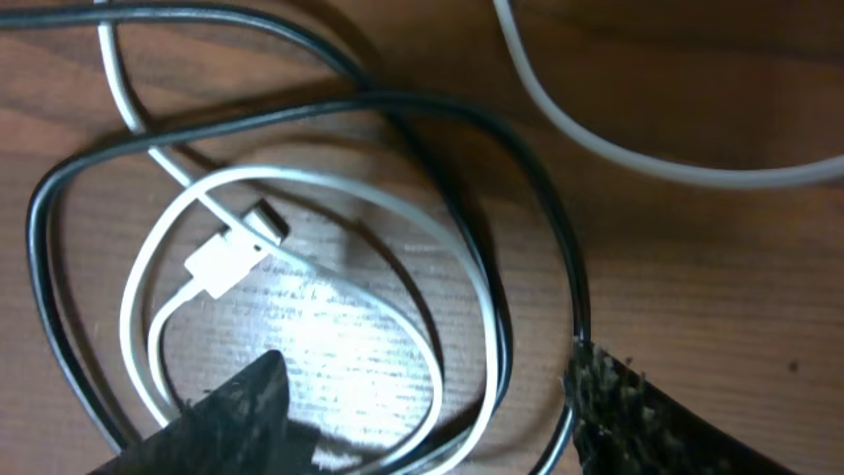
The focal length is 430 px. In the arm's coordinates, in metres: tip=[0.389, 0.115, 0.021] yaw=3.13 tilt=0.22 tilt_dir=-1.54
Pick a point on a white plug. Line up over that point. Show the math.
White plug: pixel (220, 263)
Where the gripper would land: (419, 331)
Offset right in the picture ≈ -0.057 m
Offset up in the picture ≈ 0.020 m
Picture right, in the arm's axes = (cos(yaw), sin(yaw)) = (cos(3.13), sin(3.13)) = (-1.000, 0.012)
Picture up, in the arm's axes = (-sin(yaw), cos(yaw)) = (-0.012, -1.000)
Move = offset right × picture right + offset up × picture up = -0.057 × (-1.000, 0.012) + 0.020 × (-0.012, -1.000) = (0.057, -0.021) m
Goal = tip + move = (0.389, 0.115) + (0.057, -0.021) = (0.446, 0.094) m
Length of the move = √(0.057² + (-0.021)²) = 0.061 m
Lined up before moving (within 0.02 m)? 0.061 ≥ 0.02, so no
